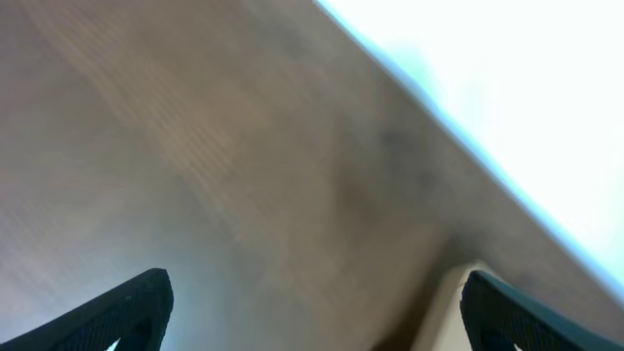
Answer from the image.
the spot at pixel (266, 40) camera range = 48 centimetres
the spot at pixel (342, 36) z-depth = 51 centimetres
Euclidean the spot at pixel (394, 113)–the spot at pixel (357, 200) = 15 centimetres
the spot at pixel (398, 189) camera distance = 46 centimetres
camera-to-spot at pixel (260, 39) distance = 48 centimetres
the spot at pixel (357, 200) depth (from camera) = 44 centimetres
